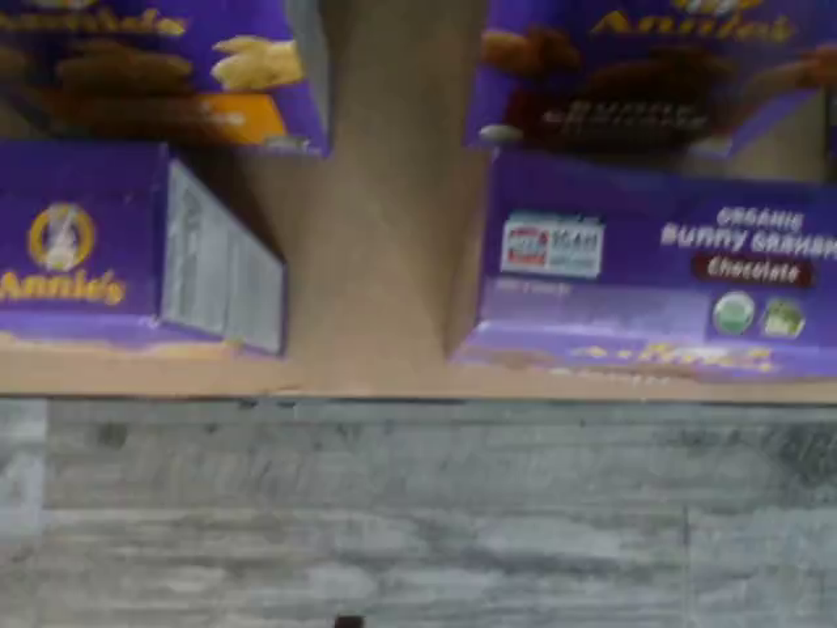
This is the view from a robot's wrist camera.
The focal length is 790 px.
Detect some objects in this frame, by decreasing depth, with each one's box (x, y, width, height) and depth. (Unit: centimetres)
1. purple snack box: [467, 0, 370, 157]; 30.8 cm
2. purple snack box: [0, 0, 330, 156]; 30.1 cm
3. purple snack box: [0, 141, 285, 215]; 19.8 cm
4. purple snack box: [454, 152, 383, 229]; 19.8 cm

